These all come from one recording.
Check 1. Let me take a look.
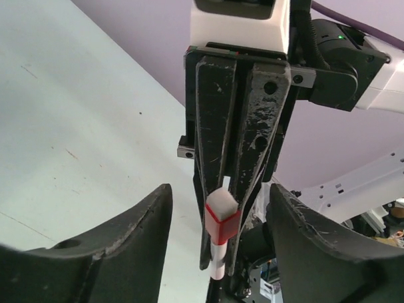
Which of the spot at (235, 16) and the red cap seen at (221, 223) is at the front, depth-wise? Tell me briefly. The closer one is the red cap seen at (221, 223).
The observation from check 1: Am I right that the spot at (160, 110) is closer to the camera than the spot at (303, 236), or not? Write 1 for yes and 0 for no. 0
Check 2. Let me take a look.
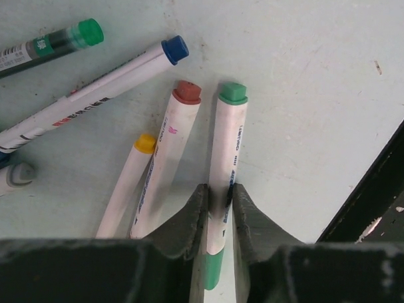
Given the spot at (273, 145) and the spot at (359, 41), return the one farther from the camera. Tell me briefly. It's the spot at (273, 145).
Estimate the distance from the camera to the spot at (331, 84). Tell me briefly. Its depth is about 12.2cm.
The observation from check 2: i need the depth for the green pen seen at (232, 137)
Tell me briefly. It's roughly 12.6cm from the lens.
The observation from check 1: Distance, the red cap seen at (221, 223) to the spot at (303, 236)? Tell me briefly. Around 5.2cm, point to point.
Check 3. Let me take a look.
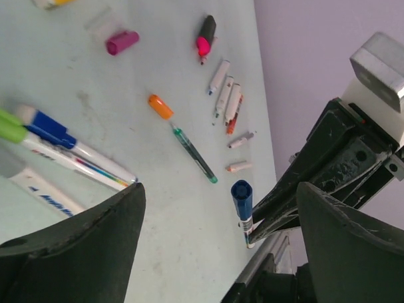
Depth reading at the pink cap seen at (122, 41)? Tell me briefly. The pink cap seen at (122, 41) sits about 26.2cm away.
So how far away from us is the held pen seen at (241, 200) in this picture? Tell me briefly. 16.3cm, roughly.
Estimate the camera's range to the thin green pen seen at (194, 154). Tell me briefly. I'd say 36.7cm.
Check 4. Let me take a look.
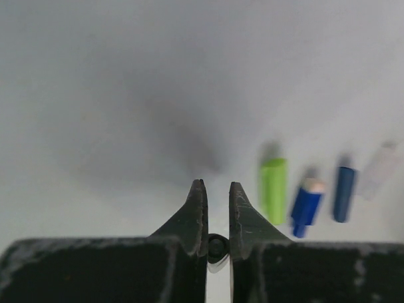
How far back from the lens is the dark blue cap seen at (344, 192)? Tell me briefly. It's roughly 18.7cm from the lens.
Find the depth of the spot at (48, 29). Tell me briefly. Roughly 11.1cm.
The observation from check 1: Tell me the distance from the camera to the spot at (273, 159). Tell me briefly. Maybe 20.9cm.
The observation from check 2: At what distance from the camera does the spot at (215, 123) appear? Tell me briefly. Looks like 12.7cm.
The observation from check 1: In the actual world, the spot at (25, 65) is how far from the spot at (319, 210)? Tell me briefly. 47.6cm
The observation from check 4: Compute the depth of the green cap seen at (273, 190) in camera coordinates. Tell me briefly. The camera is 16.2cm from the green cap seen at (273, 190).
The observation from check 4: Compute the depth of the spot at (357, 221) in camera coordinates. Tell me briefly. The camera is 21.6cm from the spot at (357, 221).
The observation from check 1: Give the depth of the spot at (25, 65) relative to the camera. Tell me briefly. It's about 42.8cm away.
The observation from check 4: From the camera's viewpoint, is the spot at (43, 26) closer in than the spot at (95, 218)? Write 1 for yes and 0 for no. 1
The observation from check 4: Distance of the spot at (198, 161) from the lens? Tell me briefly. Somewhere near 15.1cm.
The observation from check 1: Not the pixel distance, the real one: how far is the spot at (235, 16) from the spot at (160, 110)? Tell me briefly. Best guess: 45.5cm.
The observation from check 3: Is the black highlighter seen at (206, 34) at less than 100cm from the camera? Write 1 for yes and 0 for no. 1
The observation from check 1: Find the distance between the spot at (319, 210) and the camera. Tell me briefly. The depth is 41.2cm.
